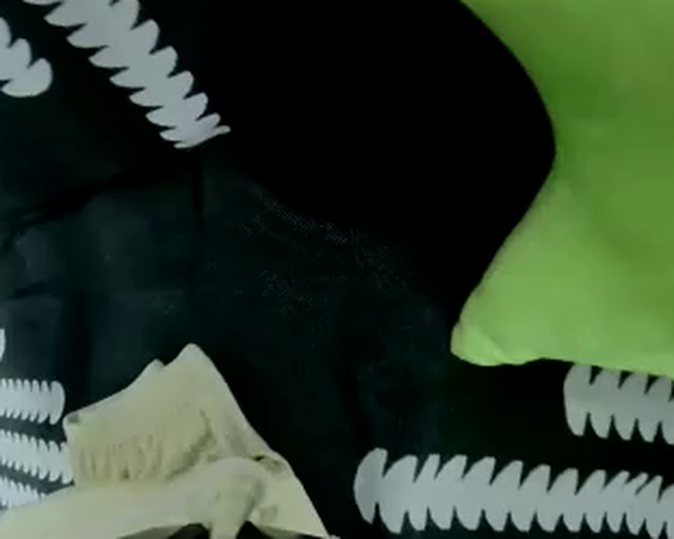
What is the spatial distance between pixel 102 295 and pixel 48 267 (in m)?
0.092

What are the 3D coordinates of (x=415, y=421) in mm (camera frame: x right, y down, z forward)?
(46, 79, 171)

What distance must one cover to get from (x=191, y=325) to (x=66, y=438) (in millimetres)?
190

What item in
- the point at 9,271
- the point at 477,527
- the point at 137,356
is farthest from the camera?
the point at 9,271

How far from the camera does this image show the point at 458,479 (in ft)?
0.537

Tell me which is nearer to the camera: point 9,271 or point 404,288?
point 404,288

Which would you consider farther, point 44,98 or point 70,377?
point 70,377

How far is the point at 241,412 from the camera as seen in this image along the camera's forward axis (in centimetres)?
16.9

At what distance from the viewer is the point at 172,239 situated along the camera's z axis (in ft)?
0.739

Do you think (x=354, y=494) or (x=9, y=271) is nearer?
(x=354, y=494)

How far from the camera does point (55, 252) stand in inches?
9.90

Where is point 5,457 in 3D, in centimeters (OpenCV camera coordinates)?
(-37.3, 20.0, 20.4)

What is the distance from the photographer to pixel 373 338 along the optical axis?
0.182 metres

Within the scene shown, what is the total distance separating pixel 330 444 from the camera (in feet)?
0.564

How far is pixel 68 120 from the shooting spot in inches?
7.07

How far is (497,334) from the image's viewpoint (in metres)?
0.163

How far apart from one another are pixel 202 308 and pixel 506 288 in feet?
0.576

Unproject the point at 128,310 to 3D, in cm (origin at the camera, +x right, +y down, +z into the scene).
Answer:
(-16.2, 2.6, 22.4)

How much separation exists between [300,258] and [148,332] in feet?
0.424

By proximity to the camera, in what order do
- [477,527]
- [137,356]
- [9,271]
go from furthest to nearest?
[9,271] > [137,356] > [477,527]

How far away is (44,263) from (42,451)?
0.204m

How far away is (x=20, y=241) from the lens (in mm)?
255

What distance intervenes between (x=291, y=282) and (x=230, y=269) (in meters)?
0.044
